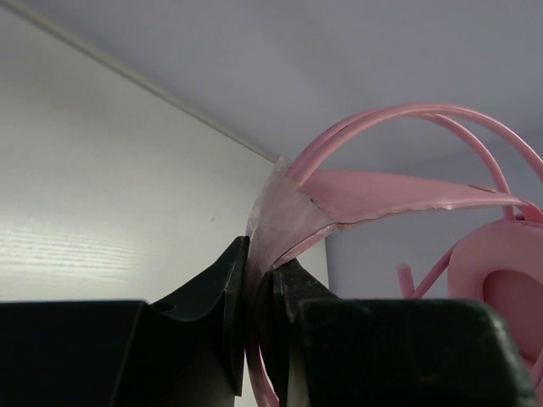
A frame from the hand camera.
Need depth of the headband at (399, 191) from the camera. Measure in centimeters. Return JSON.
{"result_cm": 13.9}

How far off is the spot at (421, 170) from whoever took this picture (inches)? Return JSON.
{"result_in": 34.6}

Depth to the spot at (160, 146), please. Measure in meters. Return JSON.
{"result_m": 0.553}

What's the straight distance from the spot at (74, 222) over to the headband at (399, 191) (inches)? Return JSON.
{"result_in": 16.0}

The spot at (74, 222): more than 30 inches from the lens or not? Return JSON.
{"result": false}

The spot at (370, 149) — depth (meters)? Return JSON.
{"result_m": 0.822}

